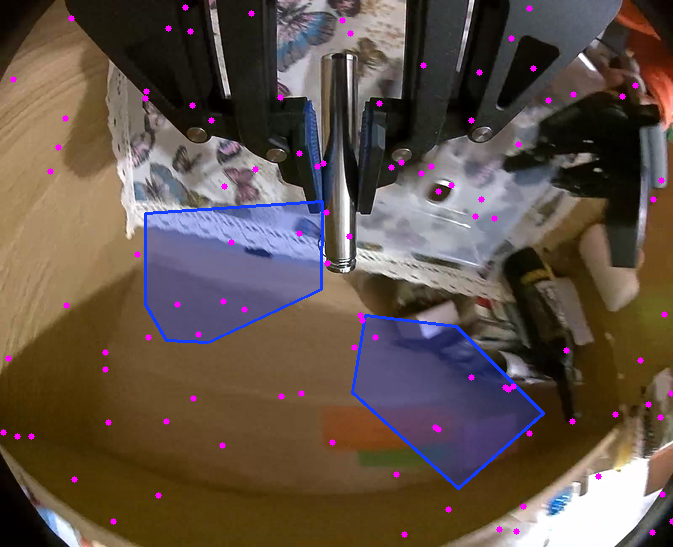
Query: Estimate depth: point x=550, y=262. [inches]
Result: Approx. 15.2 inches.
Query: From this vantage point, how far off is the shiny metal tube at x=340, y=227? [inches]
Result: Approx. 4.6 inches.
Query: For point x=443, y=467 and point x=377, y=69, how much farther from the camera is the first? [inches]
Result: Approx. 4.0 inches.
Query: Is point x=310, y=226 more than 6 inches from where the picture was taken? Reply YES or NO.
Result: YES.
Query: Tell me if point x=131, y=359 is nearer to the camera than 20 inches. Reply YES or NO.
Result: YES.
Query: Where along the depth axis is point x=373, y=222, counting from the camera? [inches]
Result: Approx. 12.7 inches.
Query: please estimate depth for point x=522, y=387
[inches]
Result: Approx. 16.3 inches.
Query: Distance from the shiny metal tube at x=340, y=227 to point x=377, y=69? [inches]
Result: Approx. 6.8 inches.
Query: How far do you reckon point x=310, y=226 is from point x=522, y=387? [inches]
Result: Approx. 21.0 inches.
